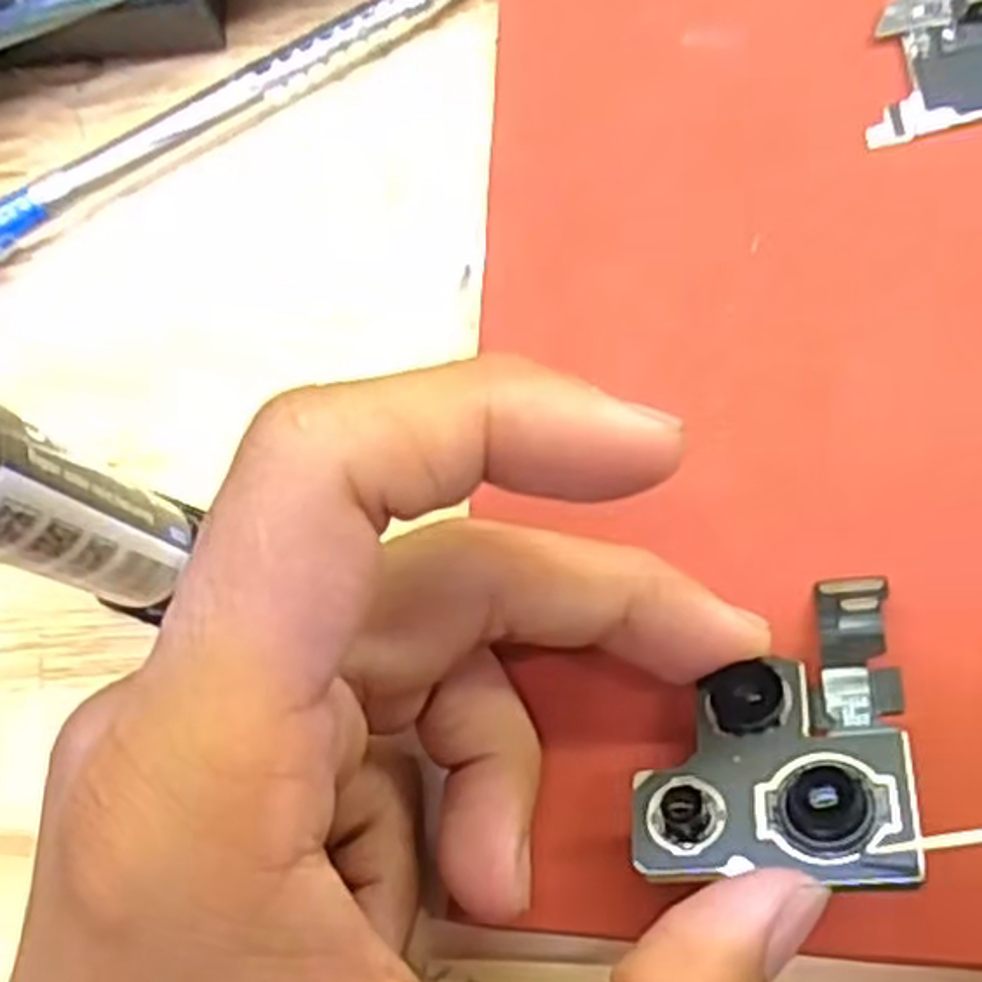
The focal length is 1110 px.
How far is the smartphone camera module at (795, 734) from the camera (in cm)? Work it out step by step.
Endpoints: (840, 579), (840, 891)
True size ≈ 4.6 cm
Size in pixels = 891 − 579 = 312 px
Distance = focal length × true size / size in pixels = 1110 × 4.6 / 312 = 16.4 cm
